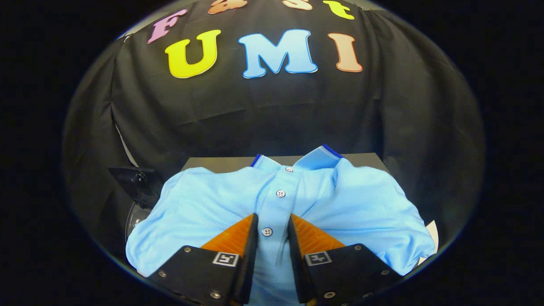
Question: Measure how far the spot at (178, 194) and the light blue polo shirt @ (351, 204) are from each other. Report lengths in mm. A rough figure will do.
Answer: 215mm.

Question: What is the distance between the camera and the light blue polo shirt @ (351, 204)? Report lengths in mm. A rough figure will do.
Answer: 125mm.

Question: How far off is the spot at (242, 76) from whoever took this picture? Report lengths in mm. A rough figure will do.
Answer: 608mm.

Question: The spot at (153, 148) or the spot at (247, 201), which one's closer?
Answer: The spot at (247, 201).

